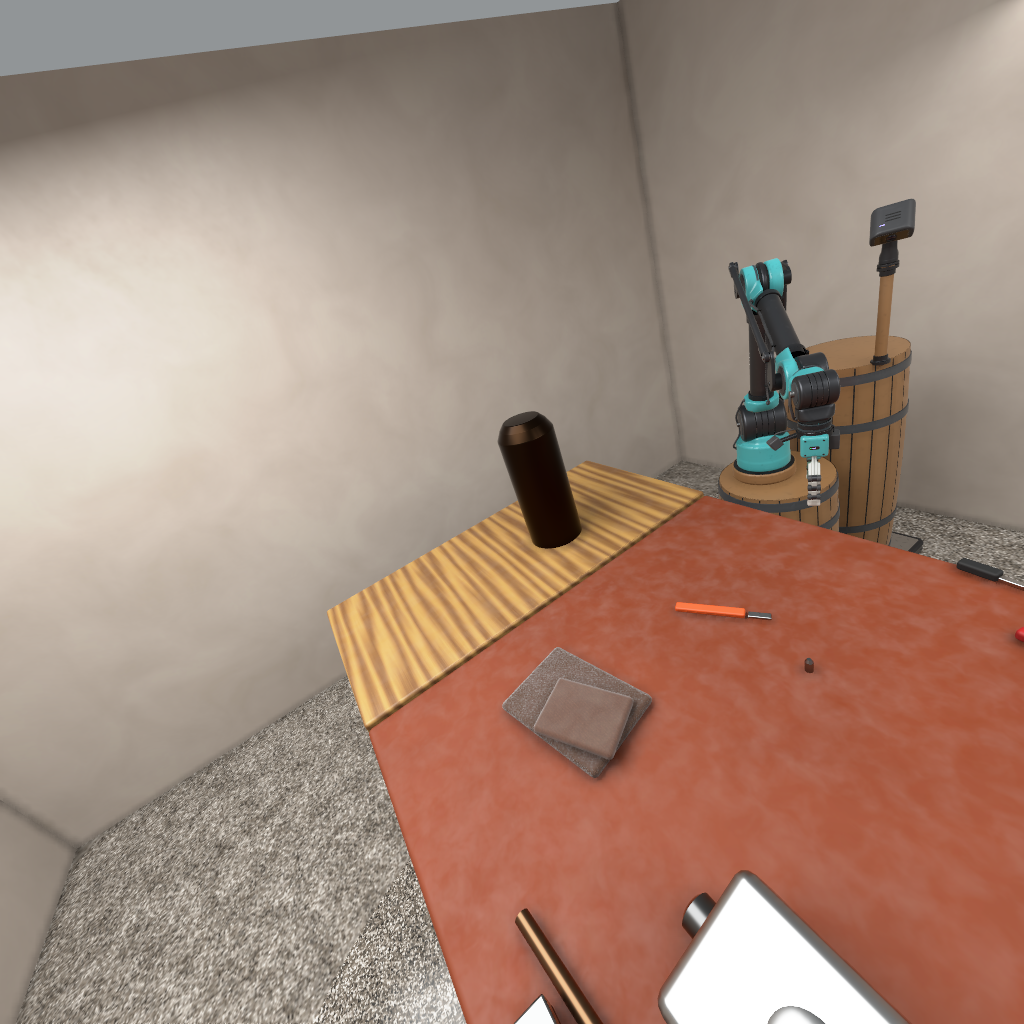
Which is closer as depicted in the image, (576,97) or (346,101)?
(346,101)

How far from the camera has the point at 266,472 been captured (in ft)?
6.584

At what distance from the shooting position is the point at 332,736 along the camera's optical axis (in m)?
2.135

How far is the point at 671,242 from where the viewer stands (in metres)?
2.612

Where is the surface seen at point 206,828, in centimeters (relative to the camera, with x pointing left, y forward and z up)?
(132.7, 191.3, -137.5)

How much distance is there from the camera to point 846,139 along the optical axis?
1.776m

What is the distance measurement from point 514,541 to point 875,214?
1.433 m

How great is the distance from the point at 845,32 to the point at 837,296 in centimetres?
92.7

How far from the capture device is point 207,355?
178.7cm

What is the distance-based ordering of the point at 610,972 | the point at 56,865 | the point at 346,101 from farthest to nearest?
the point at 56,865
the point at 346,101
the point at 610,972

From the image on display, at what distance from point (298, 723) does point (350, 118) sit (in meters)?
2.789

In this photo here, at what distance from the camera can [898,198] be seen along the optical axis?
173.6 cm

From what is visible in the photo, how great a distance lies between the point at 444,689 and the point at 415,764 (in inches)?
7.75

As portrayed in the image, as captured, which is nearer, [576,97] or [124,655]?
[124,655]

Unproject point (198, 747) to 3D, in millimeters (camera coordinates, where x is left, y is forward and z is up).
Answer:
(1554, 2183, -1167)

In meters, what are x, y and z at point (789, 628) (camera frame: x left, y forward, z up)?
(-0.626, 0.993, -0.263)

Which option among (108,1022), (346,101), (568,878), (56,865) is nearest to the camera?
(568,878)

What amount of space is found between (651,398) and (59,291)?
2.982 metres

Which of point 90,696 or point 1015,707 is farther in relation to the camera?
point 90,696

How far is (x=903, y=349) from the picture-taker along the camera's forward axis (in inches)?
56.99

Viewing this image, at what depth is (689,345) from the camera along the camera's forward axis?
285.5 centimetres

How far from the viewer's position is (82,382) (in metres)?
1.626

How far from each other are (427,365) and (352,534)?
3.115ft
